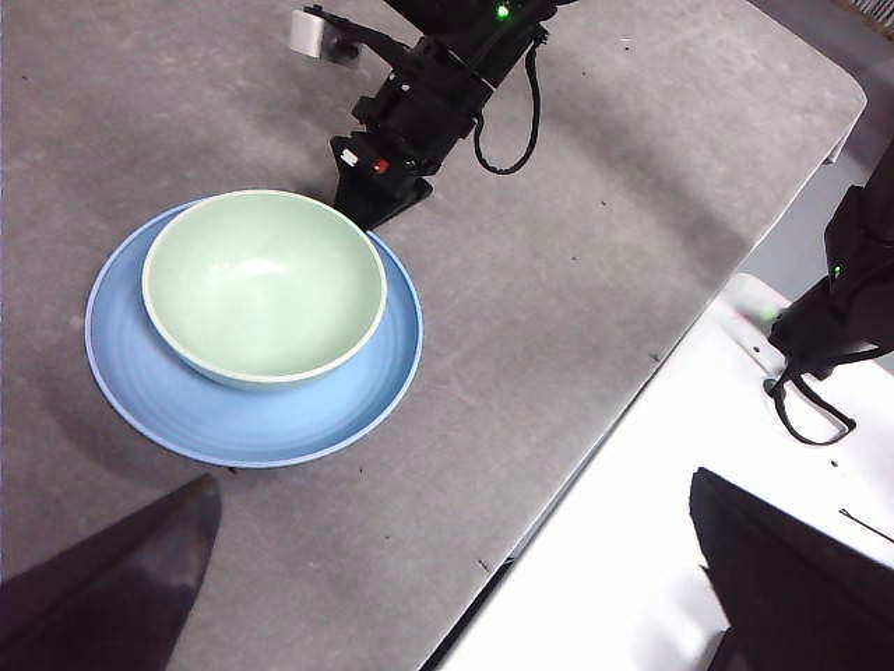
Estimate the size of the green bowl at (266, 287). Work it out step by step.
True span ≈ 14.1 cm
Opposite edges: (143, 289), (386, 289)
Span in pixels = 386 - 143 = 243 px
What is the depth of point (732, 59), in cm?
77.9
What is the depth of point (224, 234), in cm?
40.6
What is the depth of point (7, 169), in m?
0.43
